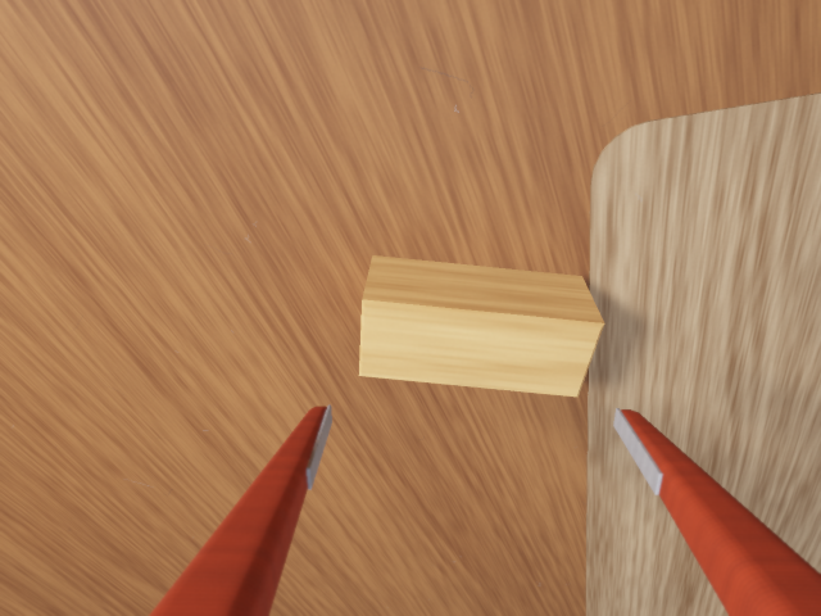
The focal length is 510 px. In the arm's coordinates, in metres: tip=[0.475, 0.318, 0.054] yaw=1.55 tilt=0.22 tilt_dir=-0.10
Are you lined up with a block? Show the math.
Block: pixel (477, 326)
Spot straight below the gripper: (465, 323)
Error right in the image ≈ 0.003 m
Error up in the image ≈ -0.001 m
Image right, in the arm's axes = (cos(yaw), sin(yaw)) = (cos(1.55), sin(1.55)) = (0.021, 1.000)
Image up, in the arm's axes = (-sin(yaw), cos(yaw)) = (-1.000, 0.021)
Move = error right · image right + error up · image up = 0.003 · (0.021, 1.000) + (-0.001) · (-1.000, 0.021) = (0.001, 0.003) m
Target = tip + move = (0.475, 0.318) + (0.001, 0.003) = (0.476, 0.321) m
Distance to move = √(0.001² + 0.003²) = 0.003 m
Lined up (within 0.02 m)? 0.003 < 0.02, so yes
